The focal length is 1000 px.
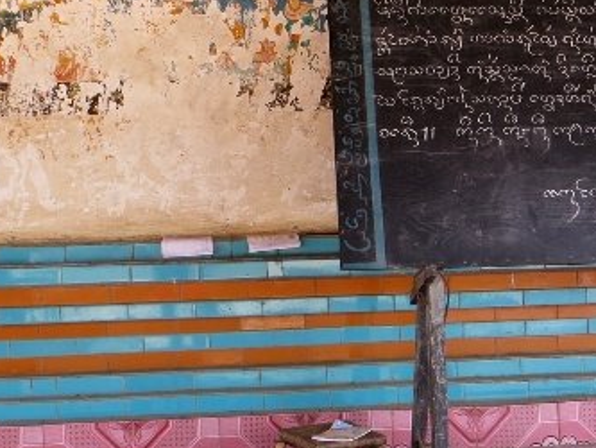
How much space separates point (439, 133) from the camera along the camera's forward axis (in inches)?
149

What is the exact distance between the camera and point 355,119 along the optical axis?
3.78m

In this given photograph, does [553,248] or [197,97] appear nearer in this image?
[553,248]

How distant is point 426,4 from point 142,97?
4.38 ft

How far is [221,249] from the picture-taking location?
4478 millimetres

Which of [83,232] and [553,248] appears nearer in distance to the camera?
[553,248]

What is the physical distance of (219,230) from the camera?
14.8ft

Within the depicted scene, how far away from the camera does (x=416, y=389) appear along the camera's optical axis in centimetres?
404

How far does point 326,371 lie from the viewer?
4519 mm

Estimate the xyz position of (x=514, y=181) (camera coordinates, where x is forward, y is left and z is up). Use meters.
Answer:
(3.79, -0.82, 0.16)

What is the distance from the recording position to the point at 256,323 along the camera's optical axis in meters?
4.50

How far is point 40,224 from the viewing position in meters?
4.43

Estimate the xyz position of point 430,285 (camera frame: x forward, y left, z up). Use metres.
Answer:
(3.82, -0.50, -0.23)

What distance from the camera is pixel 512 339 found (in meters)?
4.64

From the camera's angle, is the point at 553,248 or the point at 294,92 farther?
the point at 294,92

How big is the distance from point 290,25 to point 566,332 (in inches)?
74.6

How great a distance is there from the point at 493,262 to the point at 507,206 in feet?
0.73

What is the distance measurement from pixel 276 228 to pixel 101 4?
1.27m

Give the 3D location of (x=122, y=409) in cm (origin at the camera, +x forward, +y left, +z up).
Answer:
(443, 77, -81)

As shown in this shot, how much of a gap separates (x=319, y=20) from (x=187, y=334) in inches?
60.2

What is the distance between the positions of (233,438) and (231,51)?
172 cm
